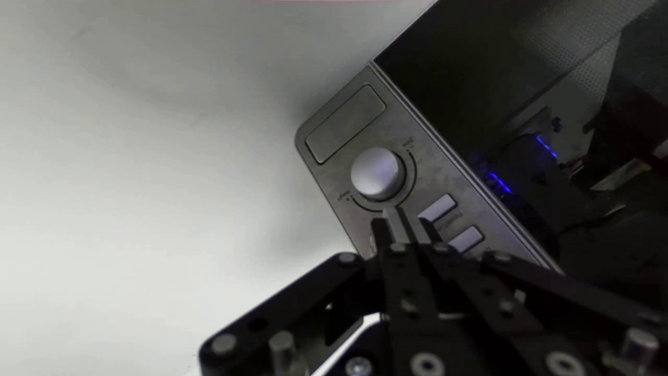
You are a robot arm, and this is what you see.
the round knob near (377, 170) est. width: 1.2 in
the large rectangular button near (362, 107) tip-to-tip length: 2.3 in
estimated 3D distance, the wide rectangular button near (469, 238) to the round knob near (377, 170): 2.4 in
